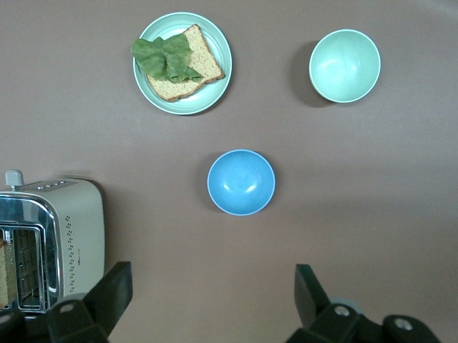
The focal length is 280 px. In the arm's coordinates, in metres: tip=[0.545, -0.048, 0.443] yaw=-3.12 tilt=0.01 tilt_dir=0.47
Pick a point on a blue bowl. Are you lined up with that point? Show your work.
Blue bowl: pixel (240, 180)
Where the gripper would land: (229, 184)
Error right in the picture: about 0.024 m
Error up in the picture: about 0.007 m
Picture right, in the arm's axes = (cos(yaw), sin(yaw)) = (cos(-3.12), sin(-3.12)) = (-1.000, -0.022)
Picture up, in the arm's axes = (-sin(yaw), cos(yaw)) = (0.022, -1.000)
Move = error right * picture right + error up * picture up = 0.024 * (-1.000, -0.022) + 0.007 * (0.022, -1.000) = (-0.024, -0.008) m
Goal = tip + move = (0.545, -0.048) + (-0.024, -0.008) = (0.521, -0.056) m
Distance to move = sqrt((-0.024)^2 + (-0.008)^2) = 0.025 m
Lined up (within 0.02 m)? 0.025 >= 0.02, so no
